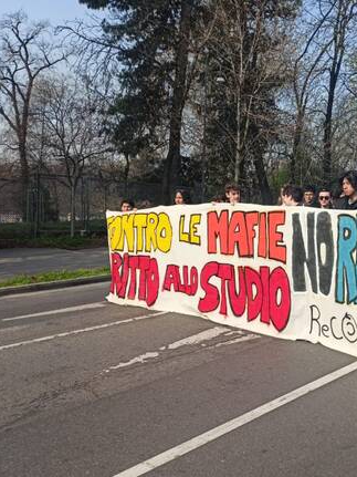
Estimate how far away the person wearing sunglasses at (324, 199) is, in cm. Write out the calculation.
Opposite edges: (325, 188), (325, 208)
Physical size ≈ 31.7 cm
Size in pixels = 208 - 188 = 20 px
Focal length ≈ 560 px
Depth = focal length * physical size / size in pixels = 560 * 31.7 / 20 = 887.6 cm
